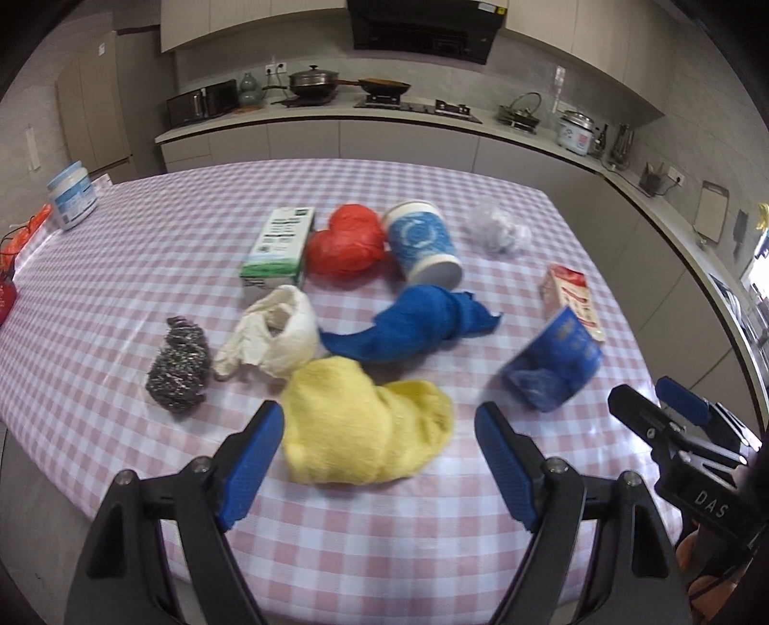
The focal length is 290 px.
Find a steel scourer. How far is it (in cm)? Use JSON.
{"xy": [180, 366], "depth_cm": 18.3}
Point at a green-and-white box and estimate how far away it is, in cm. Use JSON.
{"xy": [279, 245], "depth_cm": 27.3}
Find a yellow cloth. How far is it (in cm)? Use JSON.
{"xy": [365, 428], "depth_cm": 15.7}
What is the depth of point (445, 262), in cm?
24.9
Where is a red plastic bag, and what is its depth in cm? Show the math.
Pixel: (349, 245)
Opposite edges: (308, 243), (385, 240)
Span in pixels = sqrt((385 - 308)**2 + (243 - 240)**2) = 77 px
True span ~ 7.8 cm
Distance from the camera = focal length * true span / span in pixels = 290 * 7.8 / 77 = 29.4 cm
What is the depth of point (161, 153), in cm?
146.2
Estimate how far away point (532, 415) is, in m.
0.210
